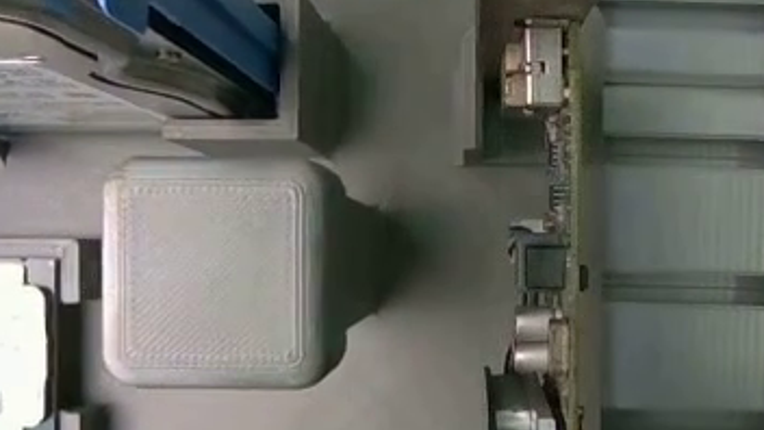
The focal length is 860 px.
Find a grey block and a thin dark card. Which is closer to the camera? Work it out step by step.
Grey block: at (215, 272), depth: about 10.4 cm
Thin dark card: at (548, 250), depth: about 16.0 cm
Depths: 10.4 < 16.0
Closer: grey block
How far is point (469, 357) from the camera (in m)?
0.249
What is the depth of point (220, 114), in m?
0.202
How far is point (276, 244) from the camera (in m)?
0.104
